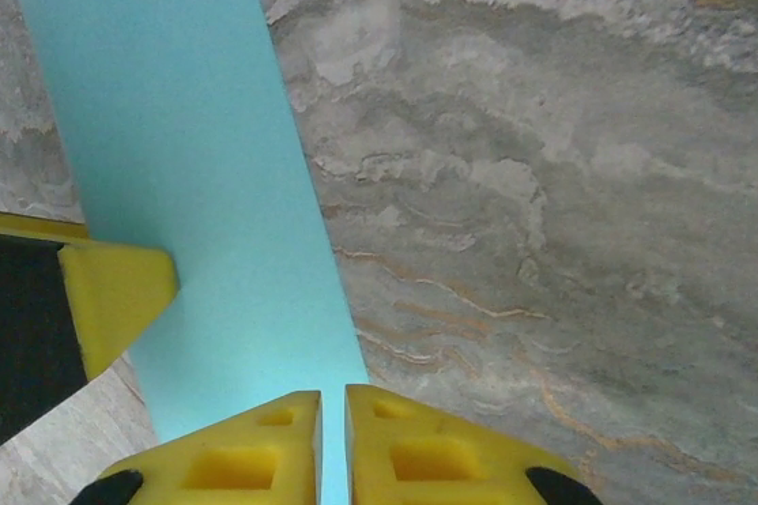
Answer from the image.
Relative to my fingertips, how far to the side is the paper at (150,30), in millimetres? About 54 millimetres left.
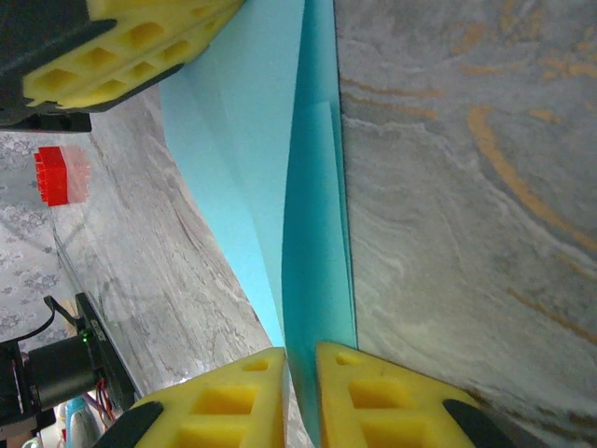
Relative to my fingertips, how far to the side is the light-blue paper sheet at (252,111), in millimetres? About 14 millimetres left.
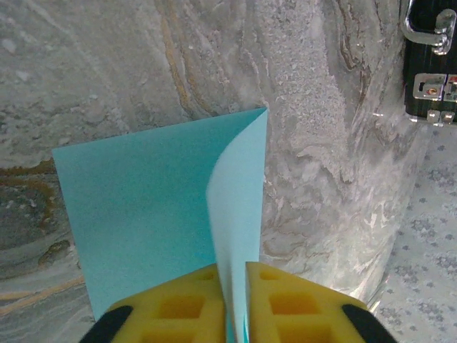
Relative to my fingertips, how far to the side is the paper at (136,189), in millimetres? About 35 millimetres left.
